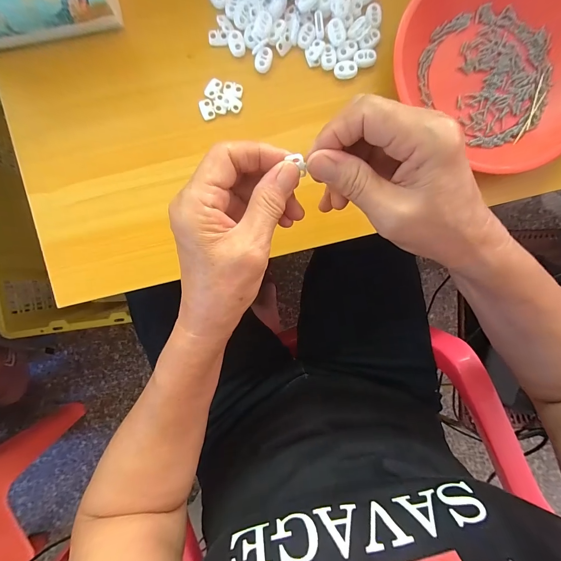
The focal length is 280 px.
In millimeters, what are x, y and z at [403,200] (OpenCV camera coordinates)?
(71, -46, 160)

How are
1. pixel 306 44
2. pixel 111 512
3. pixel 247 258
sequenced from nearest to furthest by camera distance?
pixel 247 258 → pixel 111 512 → pixel 306 44

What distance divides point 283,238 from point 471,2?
290 mm

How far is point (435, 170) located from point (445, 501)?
21.7 cm

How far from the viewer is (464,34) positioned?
27.3 centimetres

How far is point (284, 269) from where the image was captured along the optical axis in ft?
2.621

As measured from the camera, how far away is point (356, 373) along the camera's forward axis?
0.384m

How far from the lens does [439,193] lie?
0.152 metres

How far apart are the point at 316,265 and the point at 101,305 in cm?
46.7

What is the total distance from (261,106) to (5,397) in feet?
2.827

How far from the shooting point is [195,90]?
0.870 ft

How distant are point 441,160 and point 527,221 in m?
0.960

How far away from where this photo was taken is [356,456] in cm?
26.8

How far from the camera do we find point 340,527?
0.186 m

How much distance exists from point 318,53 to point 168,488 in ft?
1.354

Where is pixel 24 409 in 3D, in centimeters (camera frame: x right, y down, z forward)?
(-69.7, 35.1, 75.2)

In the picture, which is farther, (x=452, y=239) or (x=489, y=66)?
(x=489, y=66)

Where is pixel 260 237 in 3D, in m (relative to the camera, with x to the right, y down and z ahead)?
(-0.012, -0.026, 0.168)

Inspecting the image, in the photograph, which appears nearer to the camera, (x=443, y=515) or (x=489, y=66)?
(x=443, y=515)

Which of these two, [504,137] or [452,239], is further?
[504,137]

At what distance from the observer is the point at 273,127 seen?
27.5 cm

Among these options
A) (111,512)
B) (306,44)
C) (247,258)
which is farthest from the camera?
(306,44)

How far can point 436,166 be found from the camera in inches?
5.82
